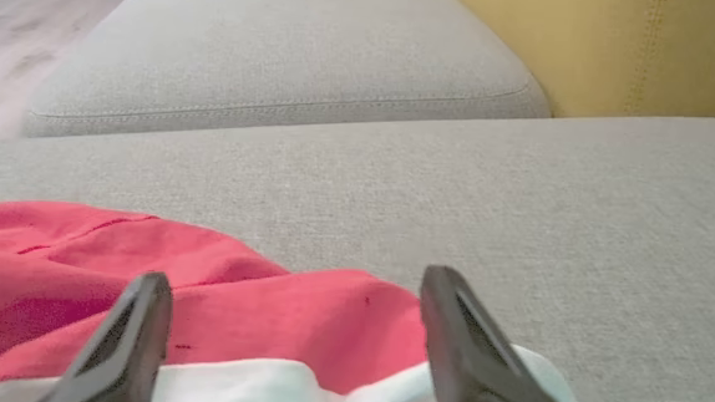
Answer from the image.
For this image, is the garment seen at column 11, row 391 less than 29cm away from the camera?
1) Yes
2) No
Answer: 1)
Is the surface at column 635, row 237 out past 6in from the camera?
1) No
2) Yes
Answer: 2)
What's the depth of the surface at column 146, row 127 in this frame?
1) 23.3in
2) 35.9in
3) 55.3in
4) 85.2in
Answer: 1)
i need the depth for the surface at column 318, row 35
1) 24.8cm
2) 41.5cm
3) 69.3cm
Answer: 3)
